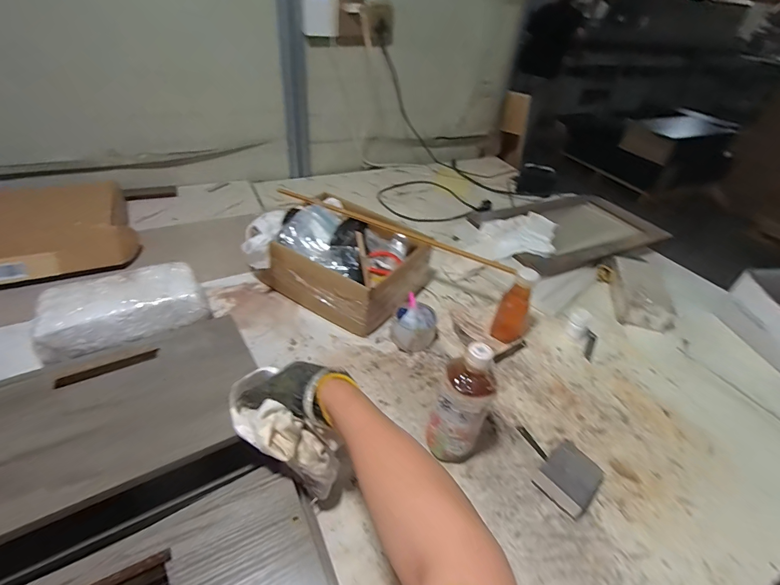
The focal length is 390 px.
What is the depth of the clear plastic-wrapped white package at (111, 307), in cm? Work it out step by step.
Endpoints: (32, 330), (201, 287)
Physical span ~ 29.9 cm
Apparent span = sqrt((201 - 32)**2 + (330 - 287)**2) = 174 px
Distance = focal length * physical span / apparent span = 390 * 29.9 / 174 = 67.0 cm
